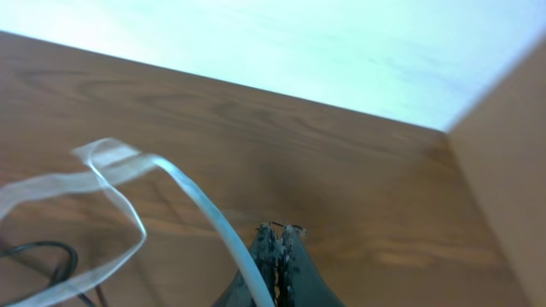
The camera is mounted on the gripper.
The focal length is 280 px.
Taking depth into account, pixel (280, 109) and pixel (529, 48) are 49 cm apart.
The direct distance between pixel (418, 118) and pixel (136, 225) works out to 64 cm.
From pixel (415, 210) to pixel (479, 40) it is 34 cm.
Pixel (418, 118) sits 66 cm from the camera.
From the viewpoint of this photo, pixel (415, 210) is 51 cm away.
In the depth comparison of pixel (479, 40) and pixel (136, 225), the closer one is pixel (136, 225).
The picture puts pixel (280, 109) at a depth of 59 cm.
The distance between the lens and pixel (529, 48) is 52 cm.
